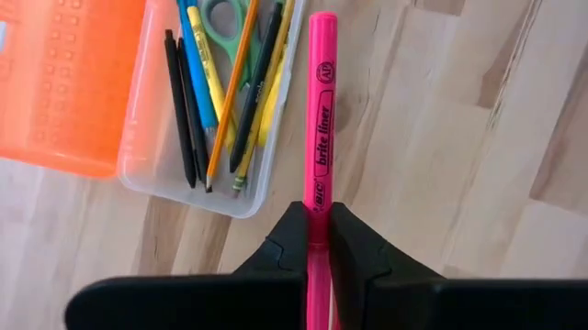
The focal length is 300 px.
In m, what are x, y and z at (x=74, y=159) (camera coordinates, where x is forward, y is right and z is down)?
(0.291, -0.218, -0.009)

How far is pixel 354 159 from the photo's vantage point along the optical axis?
25.2 cm

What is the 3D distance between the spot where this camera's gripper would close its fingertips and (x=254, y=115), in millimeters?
165

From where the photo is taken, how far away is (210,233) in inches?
10.97

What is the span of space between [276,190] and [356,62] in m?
0.130

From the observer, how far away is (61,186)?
0.315m

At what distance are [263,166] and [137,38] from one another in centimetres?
18.4

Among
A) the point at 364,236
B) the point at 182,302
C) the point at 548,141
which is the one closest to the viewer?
the point at 182,302

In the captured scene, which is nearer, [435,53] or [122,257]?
[435,53]

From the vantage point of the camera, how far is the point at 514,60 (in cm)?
22.6

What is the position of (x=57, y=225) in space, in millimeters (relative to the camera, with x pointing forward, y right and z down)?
(316, -256, 61)

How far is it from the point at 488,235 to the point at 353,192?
10.9cm

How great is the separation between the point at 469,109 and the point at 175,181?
26.0 centimetres

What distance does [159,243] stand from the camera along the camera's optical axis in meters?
0.290

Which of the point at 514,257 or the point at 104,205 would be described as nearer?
the point at 514,257

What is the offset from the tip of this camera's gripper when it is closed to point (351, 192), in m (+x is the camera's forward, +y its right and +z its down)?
(0.143, 0.037, 0.001)

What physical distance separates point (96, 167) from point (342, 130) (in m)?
0.234

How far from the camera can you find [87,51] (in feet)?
0.974

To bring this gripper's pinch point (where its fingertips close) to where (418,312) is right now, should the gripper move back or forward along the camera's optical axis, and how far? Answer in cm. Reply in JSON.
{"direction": "back", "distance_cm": 6.5}

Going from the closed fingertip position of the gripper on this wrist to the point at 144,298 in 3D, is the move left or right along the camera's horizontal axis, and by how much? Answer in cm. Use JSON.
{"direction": "left", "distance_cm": 2.8}

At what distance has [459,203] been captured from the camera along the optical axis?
23.5 centimetres

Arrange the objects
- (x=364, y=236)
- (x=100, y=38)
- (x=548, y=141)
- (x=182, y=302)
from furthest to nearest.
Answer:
(x=100, y=38) > (x=548, y=141) > (x=364, y=236) > (x=182, y=302)

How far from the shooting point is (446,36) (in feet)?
0.775

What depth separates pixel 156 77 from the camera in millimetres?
274

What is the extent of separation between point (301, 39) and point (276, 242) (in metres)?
0.225

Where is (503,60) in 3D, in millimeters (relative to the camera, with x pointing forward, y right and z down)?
(228, 160, -84)
